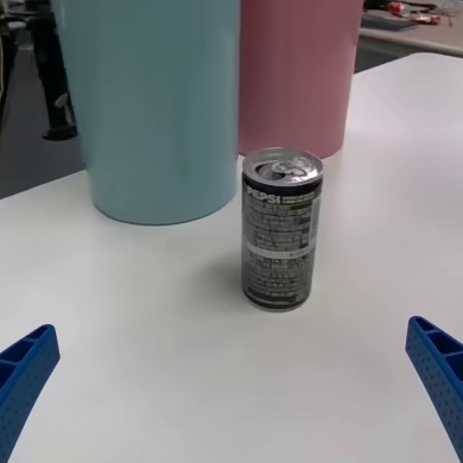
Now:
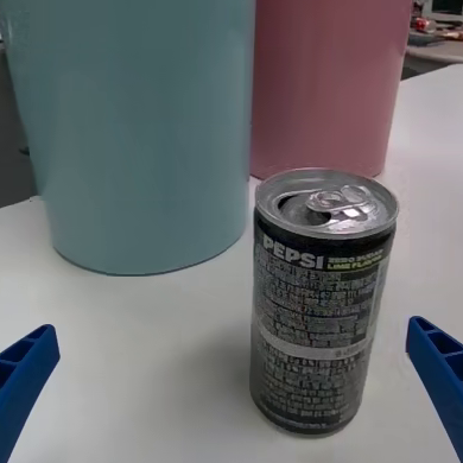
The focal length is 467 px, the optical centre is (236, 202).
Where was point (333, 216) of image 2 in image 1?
[286, 175]
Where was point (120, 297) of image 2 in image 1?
[150, 239]
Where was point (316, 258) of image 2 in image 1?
[276, 197]
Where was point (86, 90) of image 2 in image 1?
[128, 98]
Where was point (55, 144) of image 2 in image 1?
[104, 133]
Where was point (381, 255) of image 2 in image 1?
[313, 196]
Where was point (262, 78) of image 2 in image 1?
[246, 79]
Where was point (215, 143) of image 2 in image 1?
[214, 130]
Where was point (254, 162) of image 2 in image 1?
[241, 143]
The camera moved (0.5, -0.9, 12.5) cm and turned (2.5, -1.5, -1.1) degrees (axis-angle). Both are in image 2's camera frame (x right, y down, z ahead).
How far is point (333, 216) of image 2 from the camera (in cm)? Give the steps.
Match in image 1: (286, 175)
Lens distortion: small
With the camera's turn undone = (286, 175) rotated by (-2.5, 1.5, 1.1) degrees = (299, 196)
Disparity in x = 299 − 333 = -34 px
Pixels from centre = 299 − 236 = 63 px
Depth = (focal length × move right − pixels from centre × move ahead) / disparity = (467 × 0.5 − 63 × 12.5) / (-34) = (233.5 − 787.5) / (-34) = -554 / (-34) = 16.3 cm
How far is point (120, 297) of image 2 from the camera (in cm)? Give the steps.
Match in image 1: (150, 239)
Lens distortion: small
With the camera's turn undone = (150, 239) rotated by (-2.5, 1.5, 1.1) degrees = (161, 258)
Disparity in x = 161 − 120 = 41 px
Pixels from centre = 161 − 236 = -75 px
Depth = (focal length × move right − pixels from centre × move ahead) / disparity = (467 × 0.5 − (-75) × 12.5) / 41 = (233.5 − (-937.5)) / 41 = 1171 / 41 = 28.6 cm
